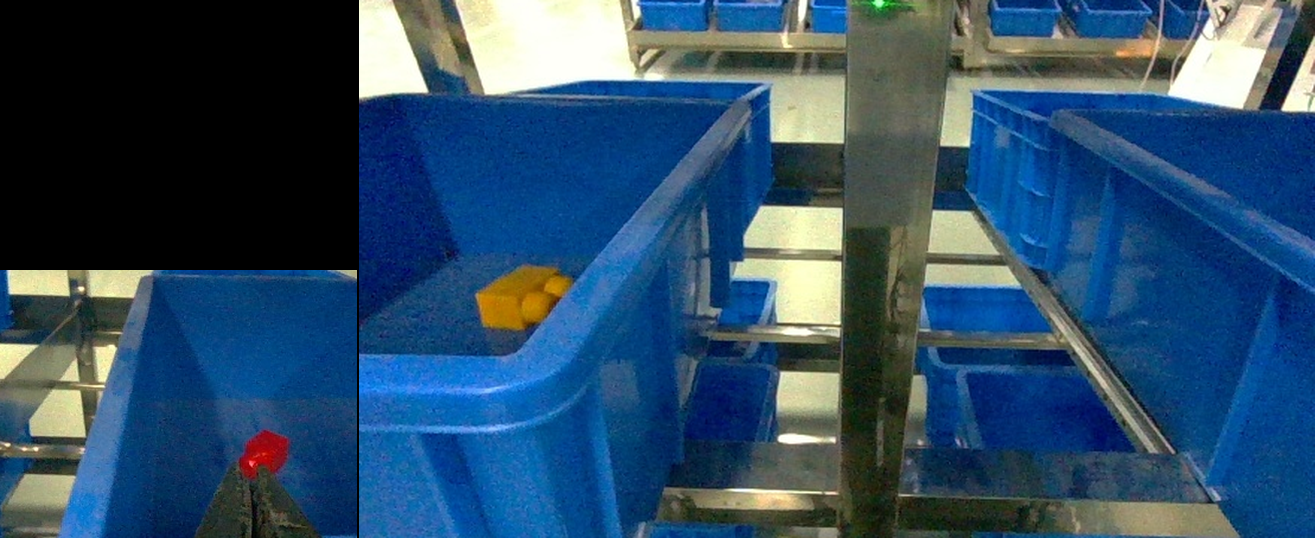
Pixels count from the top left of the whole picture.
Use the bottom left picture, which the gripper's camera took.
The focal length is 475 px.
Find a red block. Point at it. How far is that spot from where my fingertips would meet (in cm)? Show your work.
Where the fingertips would meet: at (241, 475), depth ≈ 10.1 cm
Red block: at (264, 450), depth ≈ 50.3 cm
Ahead = object depth − fingertip depth = 50.3 − 10.1 = 40.2 cm
Right of the fingertips ≈ 6.1 cm
Down from the fingertips ≈ 6.4 cm
Distance = √(ahead² + right² + down²) = √(40.2² + 6.1² + 6.4²) = 41.2 cm
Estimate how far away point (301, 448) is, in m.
0.553
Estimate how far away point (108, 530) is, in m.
0.192
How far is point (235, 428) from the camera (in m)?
0.590
